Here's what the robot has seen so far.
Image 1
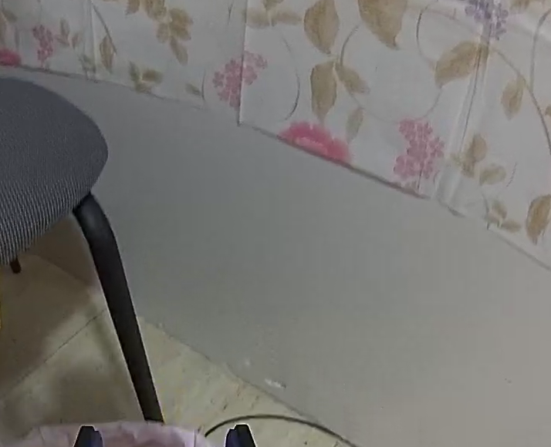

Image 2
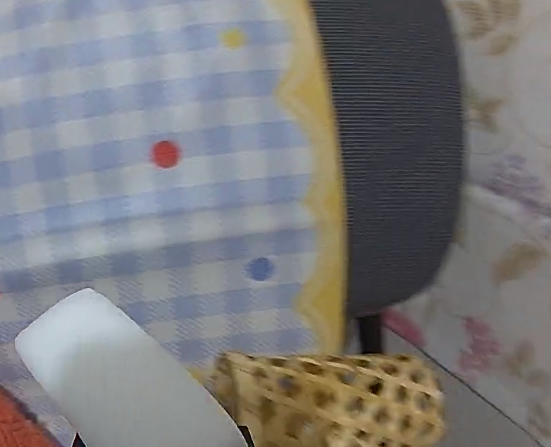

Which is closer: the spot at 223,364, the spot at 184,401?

the spot at 184,401

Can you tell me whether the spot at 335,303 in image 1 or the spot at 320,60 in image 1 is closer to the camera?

the spot at 320,60 in image 1

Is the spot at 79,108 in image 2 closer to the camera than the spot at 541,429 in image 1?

yes

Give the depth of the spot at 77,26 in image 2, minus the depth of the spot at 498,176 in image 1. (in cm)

-15.7cm

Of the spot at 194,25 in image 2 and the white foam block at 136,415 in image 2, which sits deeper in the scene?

the spot at 194,25 in image 2

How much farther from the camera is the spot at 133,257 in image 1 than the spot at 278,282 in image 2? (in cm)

43.8cm

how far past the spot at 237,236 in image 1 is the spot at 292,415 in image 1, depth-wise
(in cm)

10.5cm

